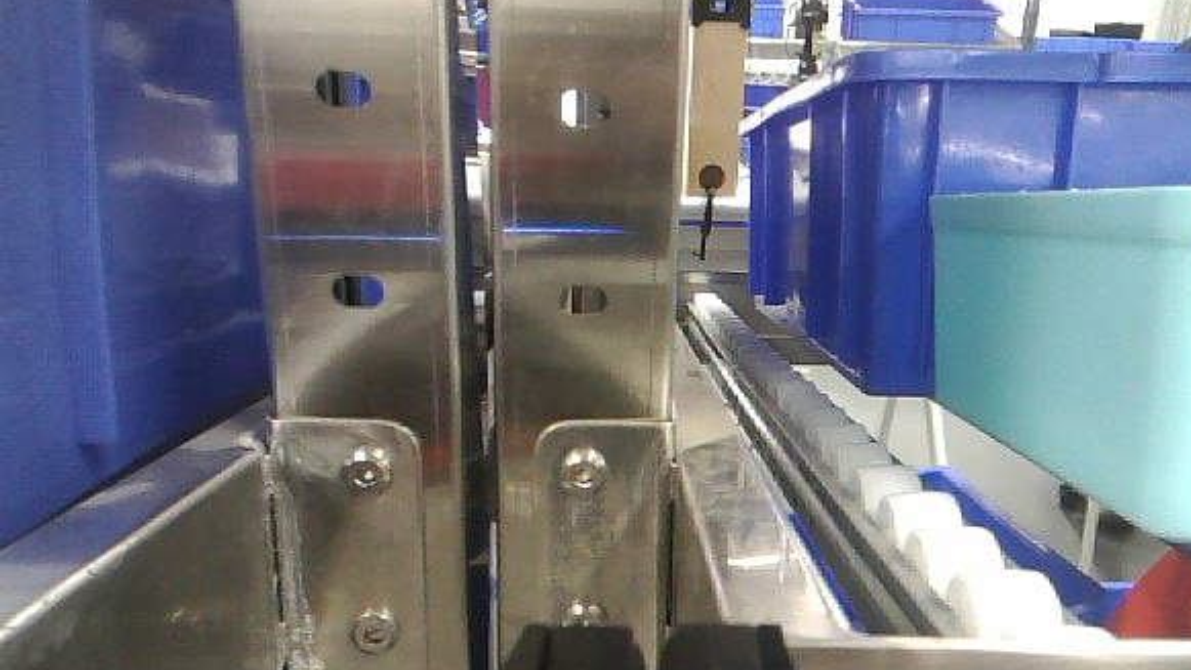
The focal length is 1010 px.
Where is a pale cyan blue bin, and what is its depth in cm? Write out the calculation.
Pixel: (1122, 335)
Edge pixels: (1122, 189), (1122, 513)
Size in pixels = 513 − 189 = 324 px
True size ≈ 10.7 cm
Depth = focal length × true size / size in pixels = 1010 × 10.7 / 324 = 33.4 cm
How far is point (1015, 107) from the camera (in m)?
0.490
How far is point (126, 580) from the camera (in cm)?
23.6
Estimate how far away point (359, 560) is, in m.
0.260
